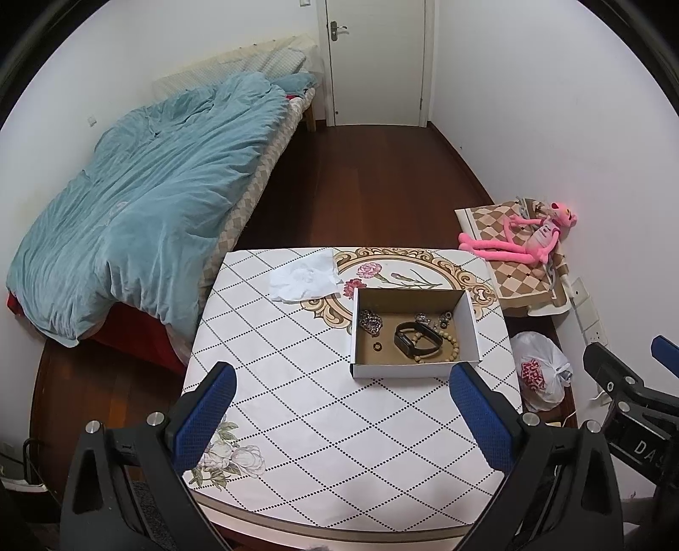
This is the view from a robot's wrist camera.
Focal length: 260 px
Depth of the white cardboard box at (467, 316) from the viewer? 36.5 centimetres.
The checkered cloth at (509, 284) further away than the counter at (297, 403)? Write 1 for yes and 0 for no. 1
Is the pink plush toy at (526, 242) in front of the white plastic bag at (539, 371), as seen from the camera? Write 1 for yes and 0 for no. 0
How much distance separates the camera from the bed at (140, 204)? 41.1 centimetres.
I'm trying to figure out how much farther back point (403, 194) is than point (391, 382). Any idea? 100.6 centimetres.
